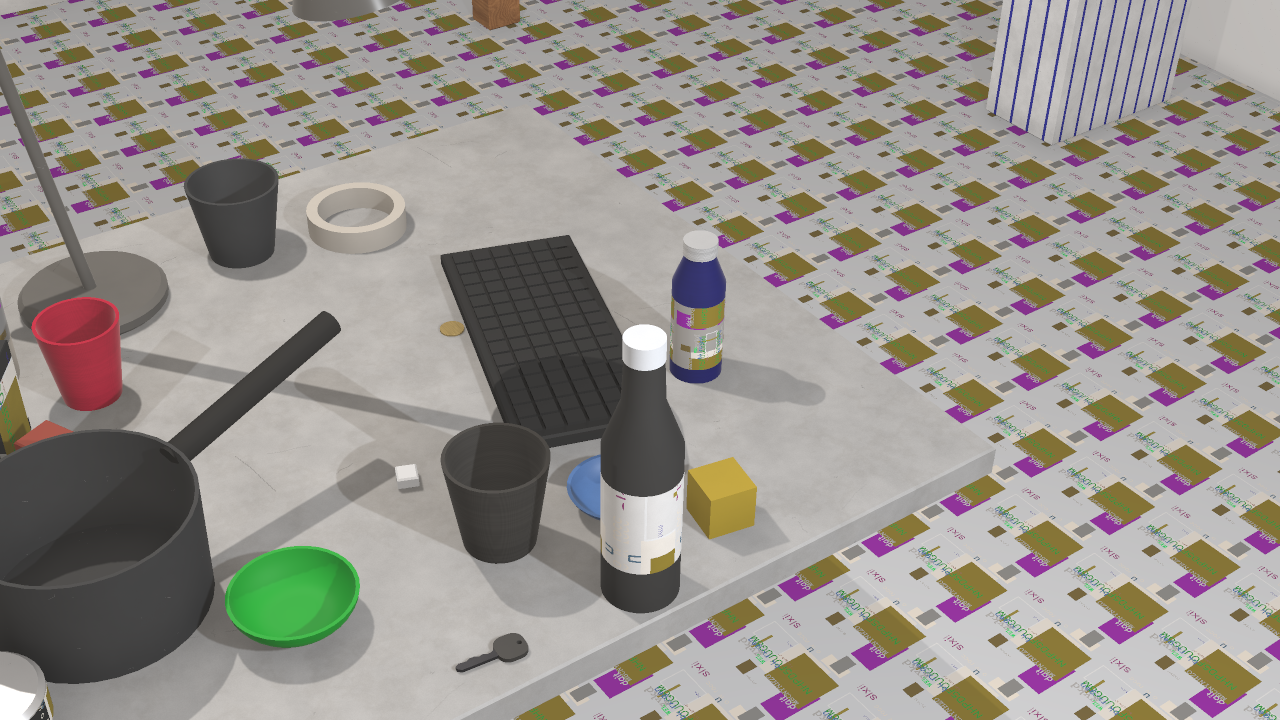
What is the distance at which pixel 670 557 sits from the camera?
1.165m

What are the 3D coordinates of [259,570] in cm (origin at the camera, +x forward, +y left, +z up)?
(119.0, 28.3, -15.7)

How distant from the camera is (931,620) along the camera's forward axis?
2342 millimetres

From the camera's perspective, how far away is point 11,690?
1.073 metres

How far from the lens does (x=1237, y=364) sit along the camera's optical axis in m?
2.860

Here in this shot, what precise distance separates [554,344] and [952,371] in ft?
5.037

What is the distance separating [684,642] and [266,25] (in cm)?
227.2

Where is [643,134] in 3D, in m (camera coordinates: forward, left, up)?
(3.516, -0.008, 0.496)

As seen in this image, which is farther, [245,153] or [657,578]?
[245,153]

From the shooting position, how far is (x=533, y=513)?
47.47 inches

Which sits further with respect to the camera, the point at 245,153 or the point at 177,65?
the point at 177,65

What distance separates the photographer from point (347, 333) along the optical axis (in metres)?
1.467

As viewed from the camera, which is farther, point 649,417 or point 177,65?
point 177,65

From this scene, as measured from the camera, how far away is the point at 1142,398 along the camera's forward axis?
277.6 centimetres

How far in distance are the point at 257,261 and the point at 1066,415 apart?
5.336ft

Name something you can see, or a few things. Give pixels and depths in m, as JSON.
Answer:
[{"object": "block", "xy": [407, 476], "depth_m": 1.291}]

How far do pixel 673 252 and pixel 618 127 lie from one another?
1.999 m

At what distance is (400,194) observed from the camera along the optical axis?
162.0 cm
